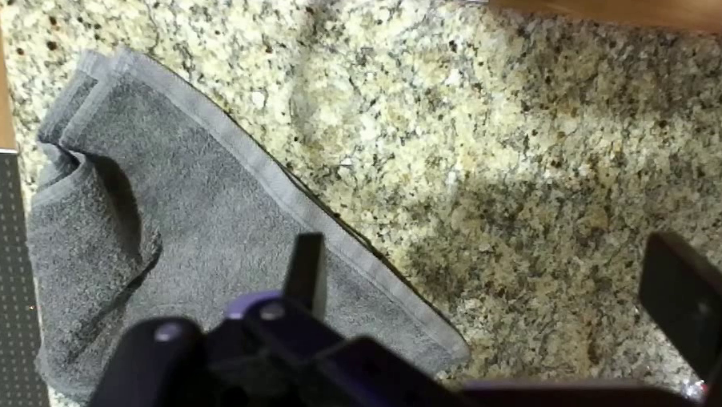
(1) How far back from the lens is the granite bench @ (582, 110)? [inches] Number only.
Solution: 18.4
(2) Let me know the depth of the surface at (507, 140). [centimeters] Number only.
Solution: 47.3
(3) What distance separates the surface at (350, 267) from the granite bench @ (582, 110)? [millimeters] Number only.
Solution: 227
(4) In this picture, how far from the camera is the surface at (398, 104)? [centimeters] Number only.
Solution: 45.3
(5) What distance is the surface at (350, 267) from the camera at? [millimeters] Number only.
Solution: 485
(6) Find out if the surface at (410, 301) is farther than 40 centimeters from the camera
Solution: yes
